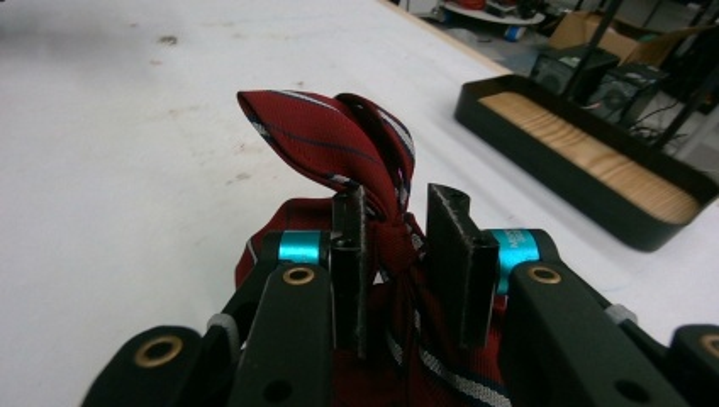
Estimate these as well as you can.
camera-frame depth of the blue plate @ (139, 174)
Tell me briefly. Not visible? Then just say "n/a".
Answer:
n/a
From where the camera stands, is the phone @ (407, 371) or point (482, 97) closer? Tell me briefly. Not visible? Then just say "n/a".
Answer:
n/a
